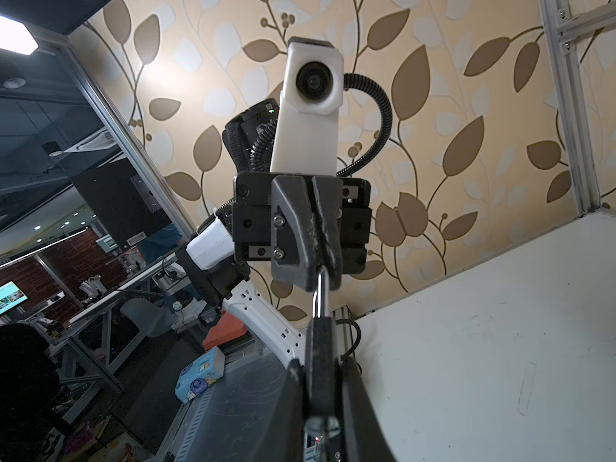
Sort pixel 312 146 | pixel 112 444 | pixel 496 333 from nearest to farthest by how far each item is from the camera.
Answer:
pixel 312 146 < pixel 496 333 < pixel 112 444

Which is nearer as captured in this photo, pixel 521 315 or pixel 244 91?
pixel 521 315

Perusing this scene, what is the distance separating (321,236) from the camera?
5.11 inches

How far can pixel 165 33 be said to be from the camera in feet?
2.030

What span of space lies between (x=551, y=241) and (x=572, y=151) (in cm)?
23.2

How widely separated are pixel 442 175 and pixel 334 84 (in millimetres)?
641

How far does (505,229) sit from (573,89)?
1.151 ft

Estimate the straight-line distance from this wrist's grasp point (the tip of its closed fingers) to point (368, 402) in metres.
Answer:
0.024

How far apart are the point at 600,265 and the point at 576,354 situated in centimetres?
22.9

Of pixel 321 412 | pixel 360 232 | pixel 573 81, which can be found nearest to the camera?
pixel 321 412

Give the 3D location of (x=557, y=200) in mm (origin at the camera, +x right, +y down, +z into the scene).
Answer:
(705, -81, 684)

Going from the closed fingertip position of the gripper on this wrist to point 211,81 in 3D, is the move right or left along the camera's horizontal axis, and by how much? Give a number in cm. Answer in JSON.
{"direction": "left", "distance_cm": 23.8}

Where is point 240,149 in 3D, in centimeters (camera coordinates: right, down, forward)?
(-6.6, -7.8, 26.5)

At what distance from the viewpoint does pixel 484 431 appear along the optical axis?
39.4cm

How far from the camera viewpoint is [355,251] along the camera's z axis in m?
0.198

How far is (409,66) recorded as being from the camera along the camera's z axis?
60.5cm

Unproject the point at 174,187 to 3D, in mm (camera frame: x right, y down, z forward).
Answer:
(-368, -114, 743)

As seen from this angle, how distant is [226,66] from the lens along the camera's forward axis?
0.632 meters

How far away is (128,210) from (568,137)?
4.054ft

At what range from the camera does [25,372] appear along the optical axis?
201.4 centimetres

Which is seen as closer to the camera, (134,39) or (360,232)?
(360,232)

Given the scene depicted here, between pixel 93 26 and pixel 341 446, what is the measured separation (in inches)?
35.49

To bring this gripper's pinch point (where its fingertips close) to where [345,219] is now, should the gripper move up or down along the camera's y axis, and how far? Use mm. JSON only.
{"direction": "up", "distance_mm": 57}

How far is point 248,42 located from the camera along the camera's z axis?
0.612 metres

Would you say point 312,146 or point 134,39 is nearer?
point 312,146

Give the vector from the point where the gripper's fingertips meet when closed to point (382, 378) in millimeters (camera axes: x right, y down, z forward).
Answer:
(160, 254, 469)

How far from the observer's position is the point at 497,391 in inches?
16.80
